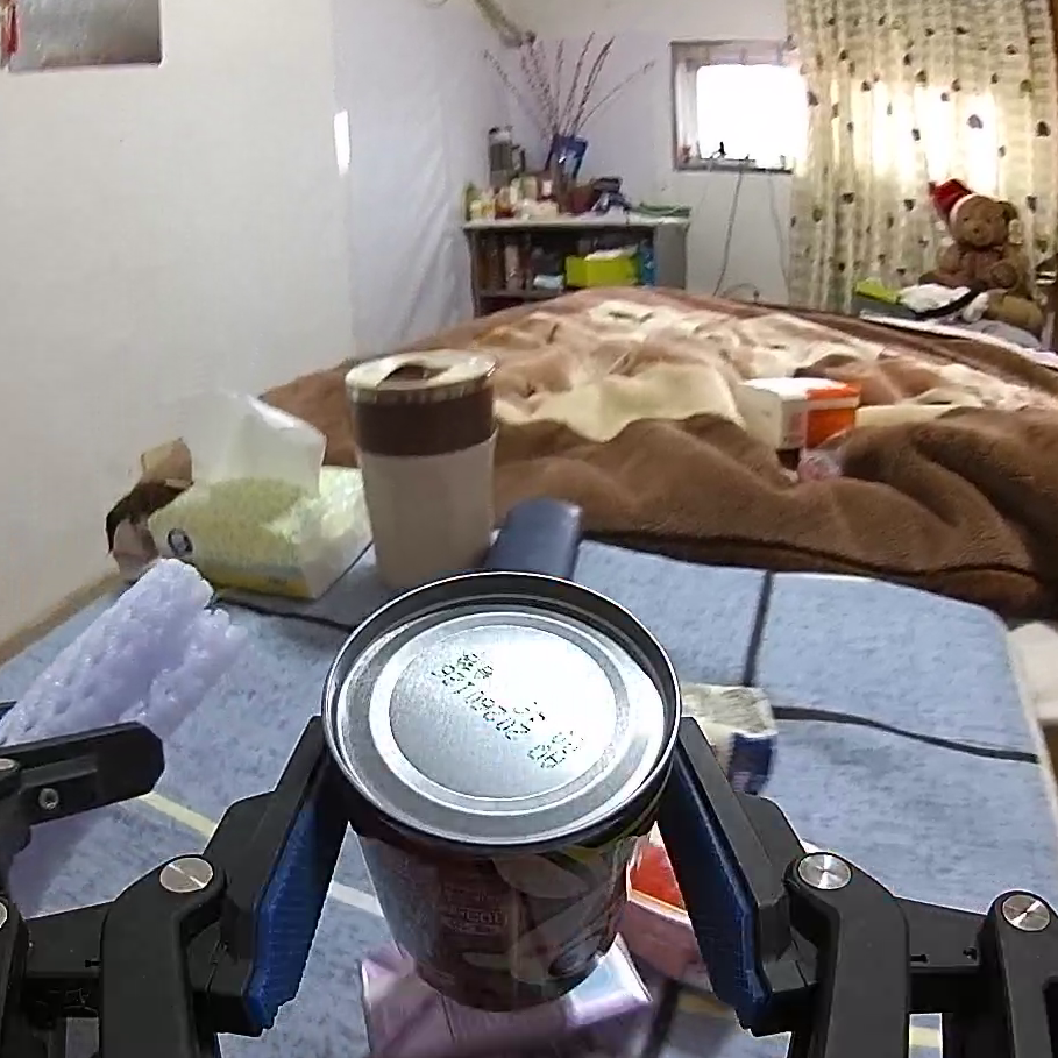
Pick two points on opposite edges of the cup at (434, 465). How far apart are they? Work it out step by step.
Actual size ≈ 7.6 cm
Edge pixels: (362, 478), (493, 456)
Apparent size = sqrt((493 - 362)^2 + (478 - 456)^2) = 133 px
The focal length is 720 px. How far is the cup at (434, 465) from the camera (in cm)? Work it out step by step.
Distance = focal length * actual size / apparent size = 720 * 7.6 / 133 = 41.1 cm
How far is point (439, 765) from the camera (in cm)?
9.5
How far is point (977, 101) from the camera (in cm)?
168.0
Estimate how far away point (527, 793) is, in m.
0.092
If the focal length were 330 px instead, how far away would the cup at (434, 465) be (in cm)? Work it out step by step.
Distance = focal length * actual size / apparent size = 330 * 7.6 / 133 = 18.9 cm
